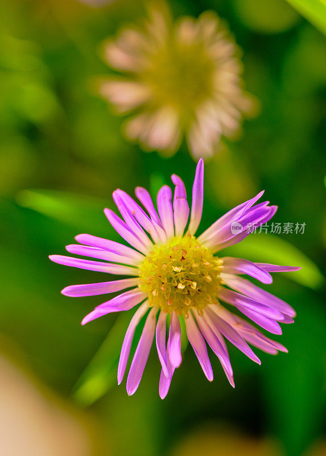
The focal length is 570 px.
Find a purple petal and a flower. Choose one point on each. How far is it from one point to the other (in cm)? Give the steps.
Purple petal: pixel (94, 265), depth ~ 6.3 cm
Flower: pixel (181, 280), depth ~ 6.8 cm
Difference across the image ~ 1.0 cm
Depth difference = 6.8 - 6.3 = 0.5 cm
Total distance = sqrt(difference across the image**2 + depth difference**2) = sqrt(1.0**2 + 0.5**2) = 1.1 cm
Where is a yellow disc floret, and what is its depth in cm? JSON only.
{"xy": [180, 276], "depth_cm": 6.8}
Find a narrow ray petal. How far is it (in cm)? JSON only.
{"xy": [141, 353], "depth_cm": 6.6}
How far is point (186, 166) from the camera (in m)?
0.097
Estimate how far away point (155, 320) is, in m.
0.069
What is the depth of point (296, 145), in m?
0.100
